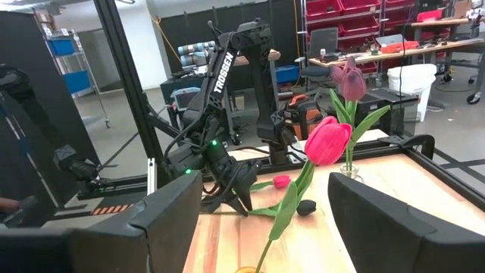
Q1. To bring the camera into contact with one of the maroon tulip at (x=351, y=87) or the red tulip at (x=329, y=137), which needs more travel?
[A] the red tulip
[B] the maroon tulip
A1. [B] the maroon tulip

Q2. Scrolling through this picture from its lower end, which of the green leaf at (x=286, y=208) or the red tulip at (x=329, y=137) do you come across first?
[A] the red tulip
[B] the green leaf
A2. [B] the green leaf

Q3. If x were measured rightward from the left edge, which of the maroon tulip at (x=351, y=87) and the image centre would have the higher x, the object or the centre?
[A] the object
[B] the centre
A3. [A] the object

